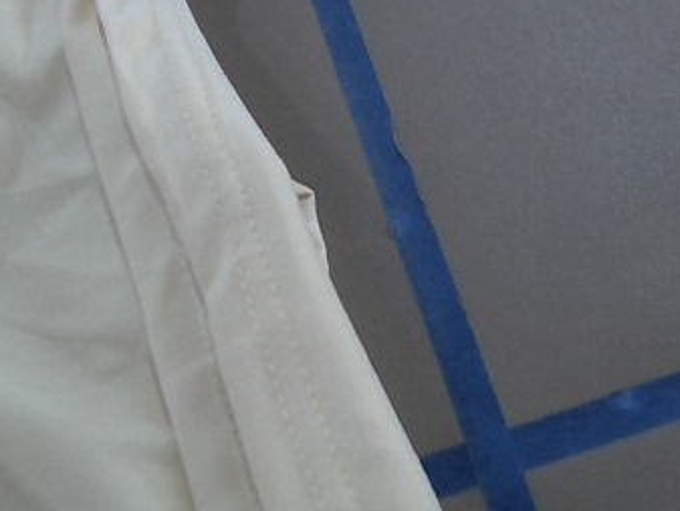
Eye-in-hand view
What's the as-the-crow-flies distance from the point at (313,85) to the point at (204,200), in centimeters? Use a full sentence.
As the crow flies, the point at (313,85) to the point at (204,200) is 4.7 cm.
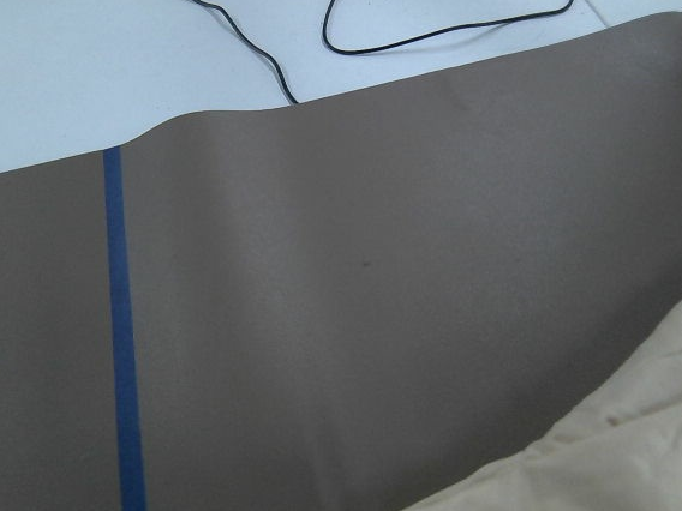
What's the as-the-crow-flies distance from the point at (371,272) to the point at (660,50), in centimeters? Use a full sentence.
As the crow flies, the point at (371,272) to the point at (660,50) is 22.7 cm.
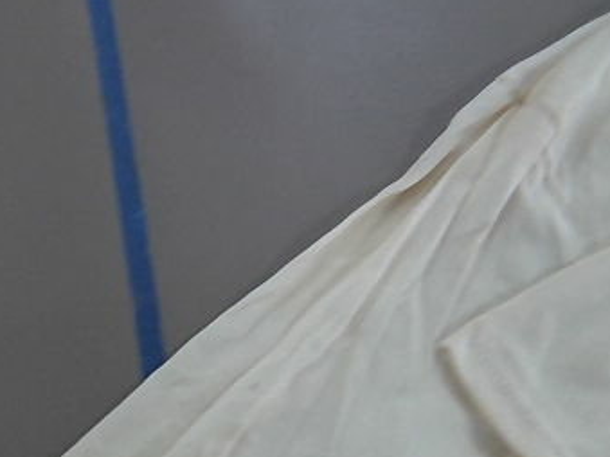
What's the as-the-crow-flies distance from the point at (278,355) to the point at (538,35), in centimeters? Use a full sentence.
As the crow flies, the point at (278,355) to the point at (538,35) is 20.2 cm.
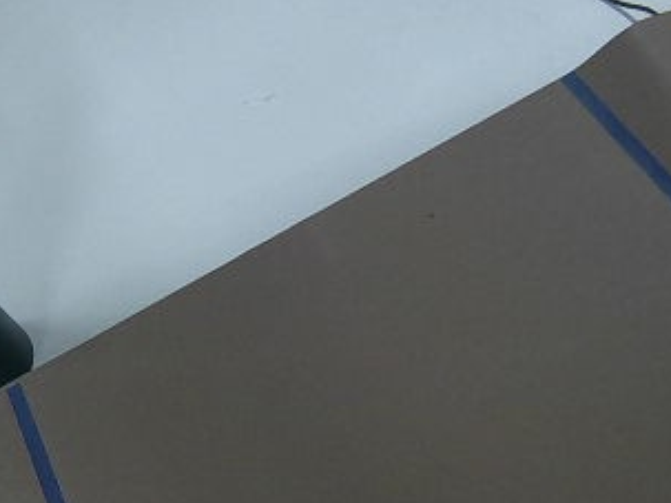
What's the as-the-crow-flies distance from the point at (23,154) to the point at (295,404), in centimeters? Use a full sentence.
As the crow flies, the point at (23,154) to the point at (295,404) is 40.9 cm.
